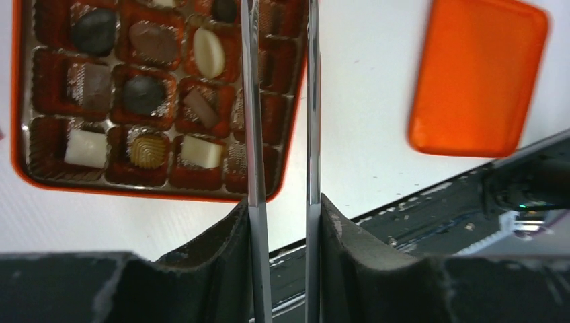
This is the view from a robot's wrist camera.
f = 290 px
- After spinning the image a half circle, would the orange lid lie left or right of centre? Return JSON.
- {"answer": "left"}
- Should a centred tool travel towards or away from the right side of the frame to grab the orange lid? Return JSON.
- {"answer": "towards"}
